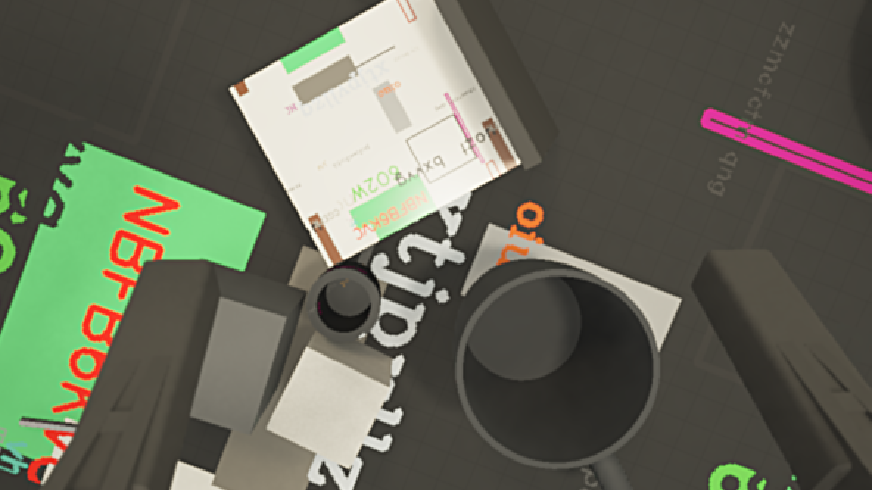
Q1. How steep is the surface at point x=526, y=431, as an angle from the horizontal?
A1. 86 deg

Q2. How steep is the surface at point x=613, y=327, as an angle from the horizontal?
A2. 84 deg

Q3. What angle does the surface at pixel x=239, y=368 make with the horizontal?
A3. 0 deg

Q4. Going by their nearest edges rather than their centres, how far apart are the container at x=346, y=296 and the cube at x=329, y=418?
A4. 0.4 centimeters

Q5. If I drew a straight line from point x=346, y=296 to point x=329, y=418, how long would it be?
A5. 5.5 centimeters

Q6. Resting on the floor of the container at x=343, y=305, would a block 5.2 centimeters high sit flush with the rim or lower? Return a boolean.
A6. False

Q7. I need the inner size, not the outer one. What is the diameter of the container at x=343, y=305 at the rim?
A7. 2.3 centimeters

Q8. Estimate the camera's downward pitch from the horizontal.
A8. 82 deg

